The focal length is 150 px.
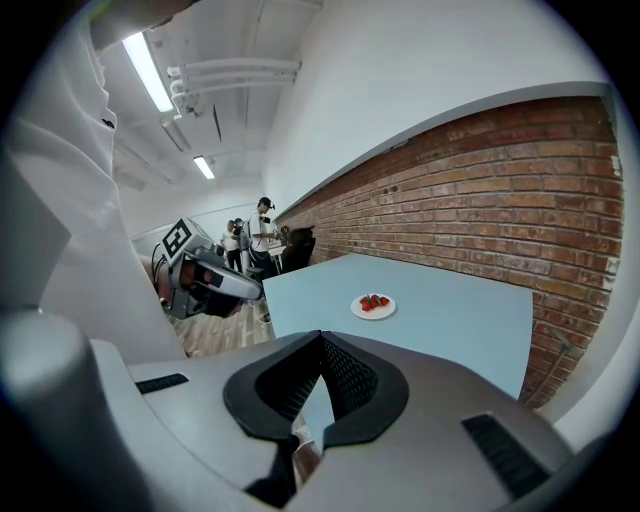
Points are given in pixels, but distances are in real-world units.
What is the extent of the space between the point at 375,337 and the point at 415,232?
2.107 feet

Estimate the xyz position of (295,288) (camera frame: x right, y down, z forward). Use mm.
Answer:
(-143, 180, 810)

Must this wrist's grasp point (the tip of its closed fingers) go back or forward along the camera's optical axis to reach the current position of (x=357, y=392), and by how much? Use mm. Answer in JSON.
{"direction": "back", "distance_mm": 40}

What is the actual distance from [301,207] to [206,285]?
2.231 meters

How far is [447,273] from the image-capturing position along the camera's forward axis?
597 millimetres

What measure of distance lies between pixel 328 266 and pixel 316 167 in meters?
0.925

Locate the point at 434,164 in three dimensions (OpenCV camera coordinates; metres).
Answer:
(0.534, -0.432, 0.558)

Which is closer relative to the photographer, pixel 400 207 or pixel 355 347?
pixel 355 347

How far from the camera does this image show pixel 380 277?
738mm

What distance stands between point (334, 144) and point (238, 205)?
420.8 centimetres

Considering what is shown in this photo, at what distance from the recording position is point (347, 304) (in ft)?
1.857

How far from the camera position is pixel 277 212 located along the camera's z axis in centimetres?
335.2

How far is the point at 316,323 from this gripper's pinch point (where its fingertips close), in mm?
421

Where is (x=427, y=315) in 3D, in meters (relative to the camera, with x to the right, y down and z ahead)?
(0.324, 0.184, 0.393)

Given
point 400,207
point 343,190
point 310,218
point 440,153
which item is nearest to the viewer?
point 440,153

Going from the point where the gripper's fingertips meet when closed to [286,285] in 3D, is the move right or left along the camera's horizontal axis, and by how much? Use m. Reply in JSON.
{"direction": "left", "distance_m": 0.203}

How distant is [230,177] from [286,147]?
3.243m

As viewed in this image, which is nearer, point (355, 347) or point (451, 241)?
point (355, 347)

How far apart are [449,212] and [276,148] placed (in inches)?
109.99

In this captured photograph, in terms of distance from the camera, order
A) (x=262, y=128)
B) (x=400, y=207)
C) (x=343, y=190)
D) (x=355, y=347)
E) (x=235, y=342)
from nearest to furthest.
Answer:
(x=355, y=347) → (x=400, y=207) → (x=343, y=190) → (x=235, y=342) → (x=262, y=128)

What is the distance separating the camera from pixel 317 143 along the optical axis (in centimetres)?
116.9

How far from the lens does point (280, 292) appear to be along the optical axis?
79.2cm

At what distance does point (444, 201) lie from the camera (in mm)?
573

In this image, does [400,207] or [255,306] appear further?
[255,306]

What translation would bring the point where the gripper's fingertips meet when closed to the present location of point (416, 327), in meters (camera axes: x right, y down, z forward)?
(0.273, 0.149, 0.256)

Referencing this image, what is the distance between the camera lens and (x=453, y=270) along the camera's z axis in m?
0.599

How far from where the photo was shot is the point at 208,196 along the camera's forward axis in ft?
12.461
